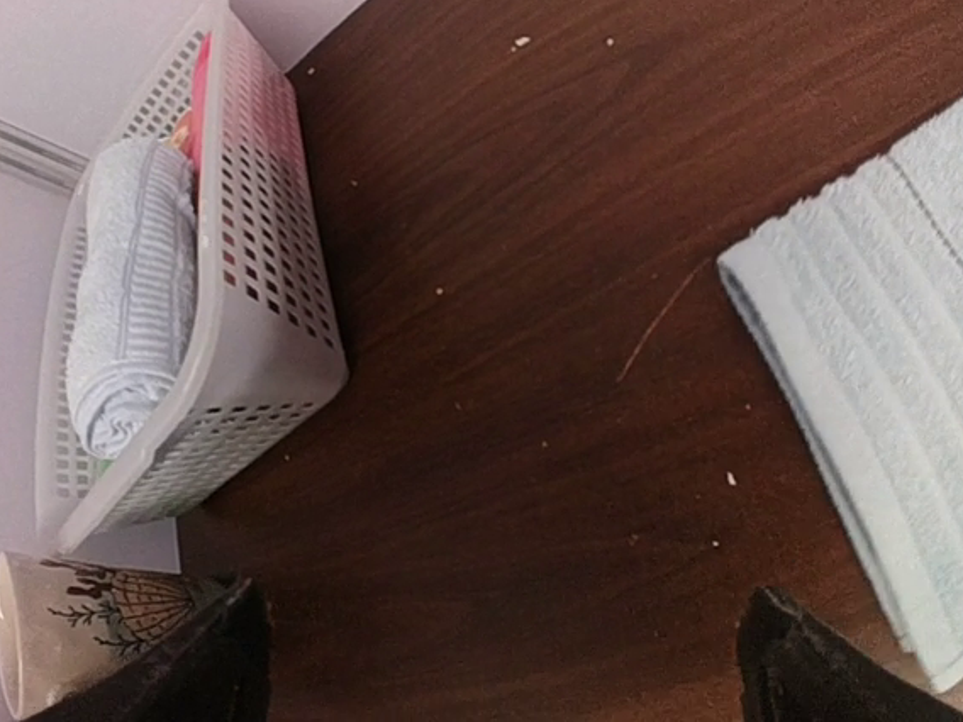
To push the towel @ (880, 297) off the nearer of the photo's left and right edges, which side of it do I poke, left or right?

Left

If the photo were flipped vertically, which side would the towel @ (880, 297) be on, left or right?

Right

